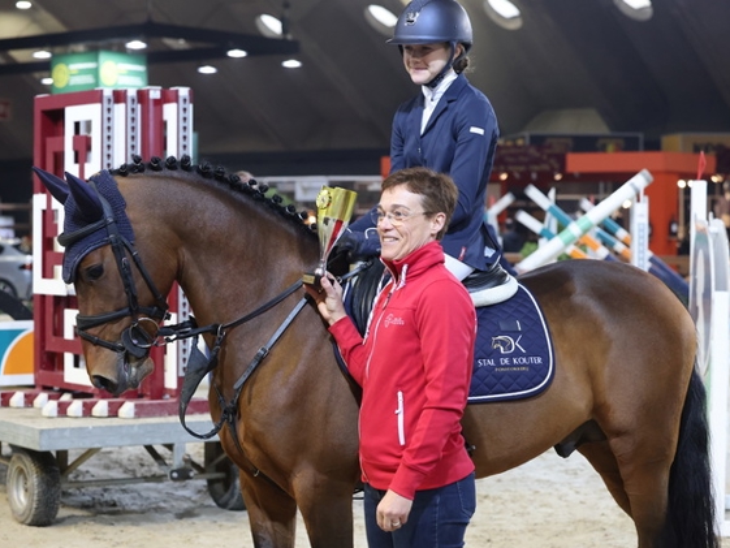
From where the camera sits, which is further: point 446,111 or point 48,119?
point 48,119

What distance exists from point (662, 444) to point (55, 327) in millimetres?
3538

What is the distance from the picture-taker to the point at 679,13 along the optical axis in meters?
21.0

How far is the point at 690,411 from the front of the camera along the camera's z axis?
4.02 meters

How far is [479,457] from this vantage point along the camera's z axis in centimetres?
342

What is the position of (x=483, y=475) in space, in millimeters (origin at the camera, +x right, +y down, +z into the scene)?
(364, 619, 3601)

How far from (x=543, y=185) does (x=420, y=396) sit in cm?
1959

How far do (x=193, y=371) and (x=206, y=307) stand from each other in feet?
0.61

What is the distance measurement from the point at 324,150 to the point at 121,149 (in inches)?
928

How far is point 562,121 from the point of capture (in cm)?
2590

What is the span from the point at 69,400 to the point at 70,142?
4.24 ft

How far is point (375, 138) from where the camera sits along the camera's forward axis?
28.5 metres

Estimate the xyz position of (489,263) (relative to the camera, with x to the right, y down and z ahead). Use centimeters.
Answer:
(38, -3, 354)

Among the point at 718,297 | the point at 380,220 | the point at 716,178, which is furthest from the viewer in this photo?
the point at 716,178

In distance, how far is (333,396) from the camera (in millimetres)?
3198

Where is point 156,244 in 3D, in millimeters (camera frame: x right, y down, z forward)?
(-588, -84, 3289)

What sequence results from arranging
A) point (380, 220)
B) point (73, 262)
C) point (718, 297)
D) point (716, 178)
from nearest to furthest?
point (380, 220) → point (73, 262) → point (718, 297) → point (716, 178)

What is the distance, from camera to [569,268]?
3965 mm

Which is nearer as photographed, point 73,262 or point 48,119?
point 73,262

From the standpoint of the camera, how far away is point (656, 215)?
19579 millimetres

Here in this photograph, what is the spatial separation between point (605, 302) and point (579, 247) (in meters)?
8.03

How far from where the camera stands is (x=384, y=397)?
2.51 m

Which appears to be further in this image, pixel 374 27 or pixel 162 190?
pixel 374 27
